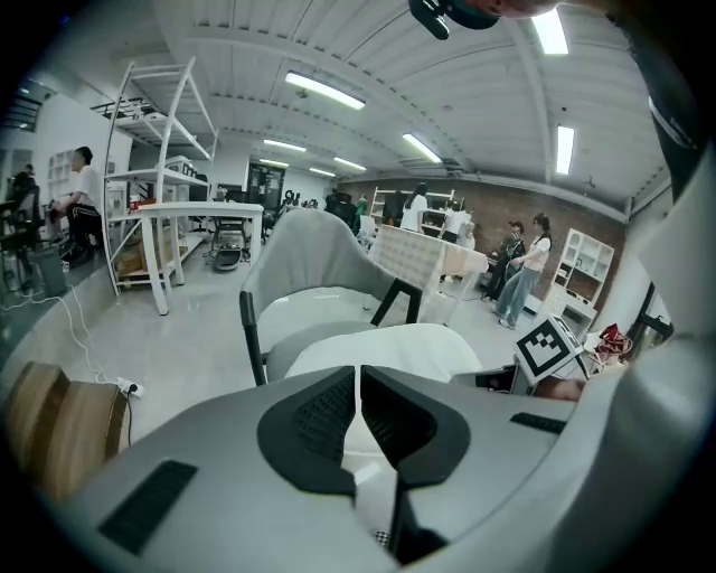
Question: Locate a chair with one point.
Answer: 303,251

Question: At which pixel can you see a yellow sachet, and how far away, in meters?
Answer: I can't spot any yellow sachet.

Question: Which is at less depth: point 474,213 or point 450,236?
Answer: Point 450,236

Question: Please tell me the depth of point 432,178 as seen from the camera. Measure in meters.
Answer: About 4.39 m

